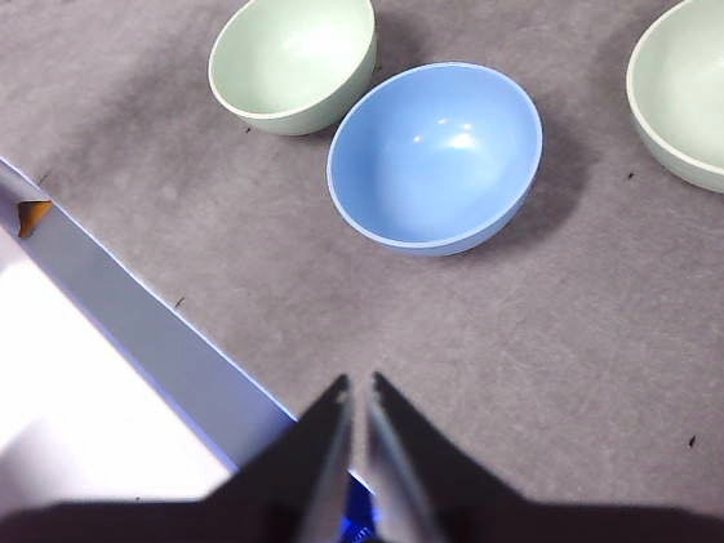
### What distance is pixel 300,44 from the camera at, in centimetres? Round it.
Approximately 49 cm

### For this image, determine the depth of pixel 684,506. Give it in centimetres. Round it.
Approximately 30 cm

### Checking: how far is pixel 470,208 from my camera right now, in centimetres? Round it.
Approximately 40 cm

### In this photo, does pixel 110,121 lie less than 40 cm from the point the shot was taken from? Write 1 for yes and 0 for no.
0

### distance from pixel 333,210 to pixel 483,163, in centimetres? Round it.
Approximately 12 cm

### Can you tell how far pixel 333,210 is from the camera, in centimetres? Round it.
Approximately 44 cm

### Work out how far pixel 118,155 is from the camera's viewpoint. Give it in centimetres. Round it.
Approximately 53 cm

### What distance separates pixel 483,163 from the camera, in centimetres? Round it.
Approximately 41 cm

